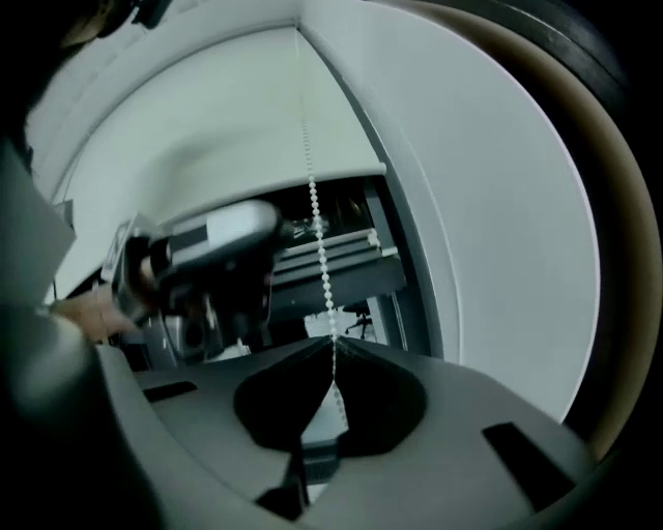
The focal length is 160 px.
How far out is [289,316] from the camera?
10.92 inches

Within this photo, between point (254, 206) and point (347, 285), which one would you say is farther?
point (347, 285)

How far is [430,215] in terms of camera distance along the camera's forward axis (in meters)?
0.224

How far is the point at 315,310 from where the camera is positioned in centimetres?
28.3

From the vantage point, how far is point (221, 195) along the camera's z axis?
0.779ft

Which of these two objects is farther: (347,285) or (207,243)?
(347,285)

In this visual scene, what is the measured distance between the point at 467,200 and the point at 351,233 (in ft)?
0.644

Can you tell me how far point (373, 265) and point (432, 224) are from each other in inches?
5.13

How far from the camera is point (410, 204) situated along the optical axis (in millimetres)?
263

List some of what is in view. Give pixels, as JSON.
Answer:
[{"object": "bead chain", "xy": [321, 249]}]

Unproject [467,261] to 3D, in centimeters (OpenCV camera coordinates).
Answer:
(18.3, 0.0, 17.4)

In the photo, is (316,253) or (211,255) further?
(316,253)

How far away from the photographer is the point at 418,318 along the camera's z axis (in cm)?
29.3

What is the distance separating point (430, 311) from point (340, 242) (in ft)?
0.698

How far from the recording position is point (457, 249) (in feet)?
0.617

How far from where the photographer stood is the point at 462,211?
16.5cm

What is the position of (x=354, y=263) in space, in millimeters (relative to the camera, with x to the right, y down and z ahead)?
(40, 3, 280)

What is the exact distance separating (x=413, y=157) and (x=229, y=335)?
1.145ft
